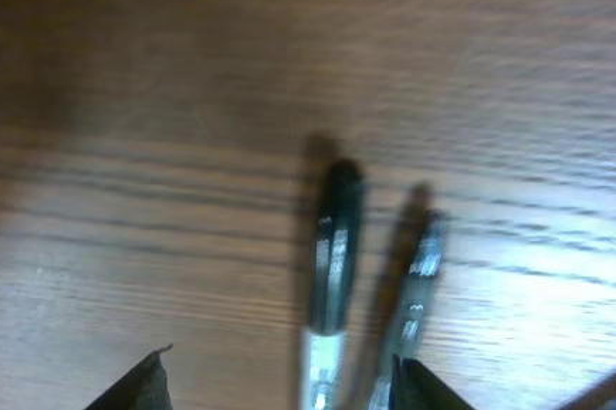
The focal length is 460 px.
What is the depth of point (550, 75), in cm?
10.4
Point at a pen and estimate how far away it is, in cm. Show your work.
Location: (338, 220)
Edge pixels: (310, 312), (345, 317)
Span in pixels = sqrt((345 - 310)**2 + (317 - 312)**2) = 35 px
Physical span ~ 1.0 cm
Distance from the camera = focal length * physical span / span in pixels = 460 * 1.0 / 35 = 13.1 cm
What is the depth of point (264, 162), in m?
0.124
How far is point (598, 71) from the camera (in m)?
0.102
